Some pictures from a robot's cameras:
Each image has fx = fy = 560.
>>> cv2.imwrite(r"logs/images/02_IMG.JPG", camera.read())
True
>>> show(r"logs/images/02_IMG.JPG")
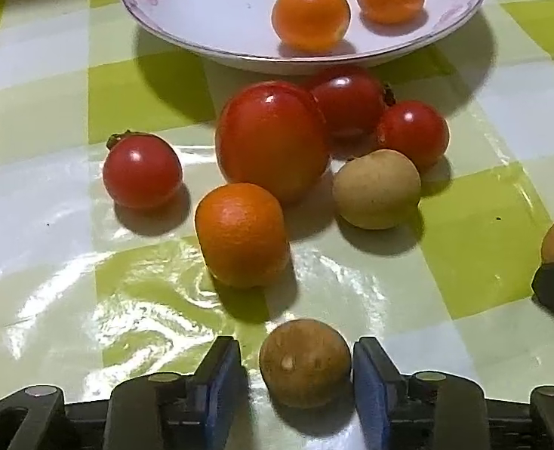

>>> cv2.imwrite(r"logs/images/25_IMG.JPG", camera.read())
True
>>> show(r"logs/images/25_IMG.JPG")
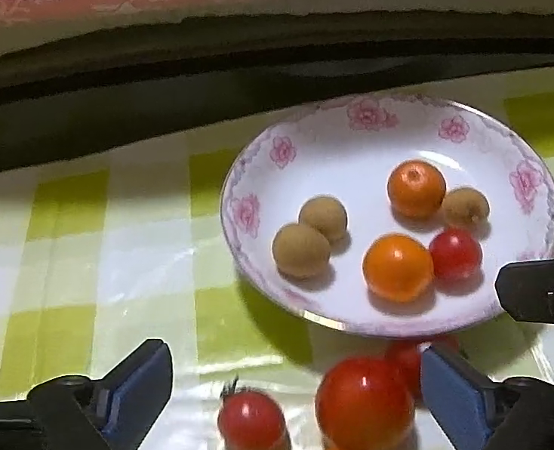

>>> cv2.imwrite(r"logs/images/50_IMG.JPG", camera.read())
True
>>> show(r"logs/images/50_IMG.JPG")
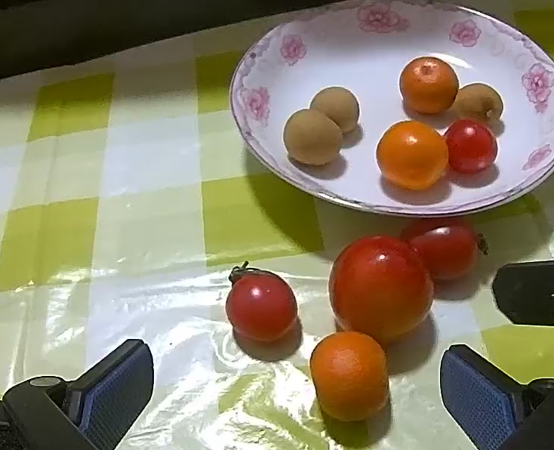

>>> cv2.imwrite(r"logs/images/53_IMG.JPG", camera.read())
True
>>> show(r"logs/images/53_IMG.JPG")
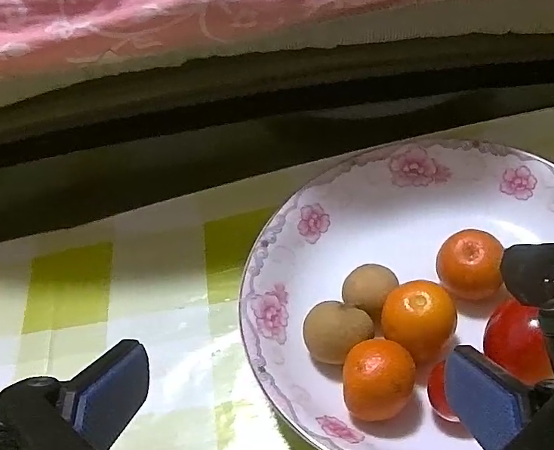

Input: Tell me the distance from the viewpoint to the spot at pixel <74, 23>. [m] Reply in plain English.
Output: Along the camera's viewing axis, the spot at pixel <74, 23> is 0.247 m out.
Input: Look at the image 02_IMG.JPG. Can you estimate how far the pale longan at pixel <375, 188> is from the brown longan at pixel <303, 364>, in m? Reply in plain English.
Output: In the real scene, the brown longan at pixel <303, 364> and the pale longan at pixel <375, 188> are separated by 0.068 m, point to point.
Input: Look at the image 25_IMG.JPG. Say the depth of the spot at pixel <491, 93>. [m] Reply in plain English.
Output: From the lens, the spot at pixel <491, 93> is about 0.365 m away.
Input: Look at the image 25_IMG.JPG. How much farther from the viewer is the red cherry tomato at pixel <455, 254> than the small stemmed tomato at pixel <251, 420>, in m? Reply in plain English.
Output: Relative to the camera, the red cherry tomato at pixel <455, 254> is deeper than the small stemmed tomato at pixel <251, 420> by 0.041 m.
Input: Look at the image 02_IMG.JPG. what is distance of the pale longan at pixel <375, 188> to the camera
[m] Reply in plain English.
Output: The z-distance from the camera to the pale longan at pixel <375, 188> is 0.182 m.
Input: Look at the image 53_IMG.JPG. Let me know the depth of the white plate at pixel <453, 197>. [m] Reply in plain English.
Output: Looking through the camera, the white plate at pixel <453, 197> is about 0.285 m away.
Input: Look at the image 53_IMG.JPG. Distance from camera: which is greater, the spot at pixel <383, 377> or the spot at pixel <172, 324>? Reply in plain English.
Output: Out of the spot at pixel <383, 377> and the spot at pixel <172, 324>, the one further from the camera is the spot at pixel <172, 324>.
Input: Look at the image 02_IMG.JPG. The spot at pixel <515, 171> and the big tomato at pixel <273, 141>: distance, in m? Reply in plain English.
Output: The distance from the spot at pixel <515, 171> to the big tomato at pixel <273, 141> is 0.100 m.
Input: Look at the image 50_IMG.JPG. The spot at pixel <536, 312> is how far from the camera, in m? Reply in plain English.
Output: The picture puts the spot at pixel <536, 312> at a depth of 0.140 m.
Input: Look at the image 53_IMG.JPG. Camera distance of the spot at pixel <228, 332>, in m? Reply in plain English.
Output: Relative to the camera, the spot at pixel <228, 332> sits at a depth of 0.271 m.
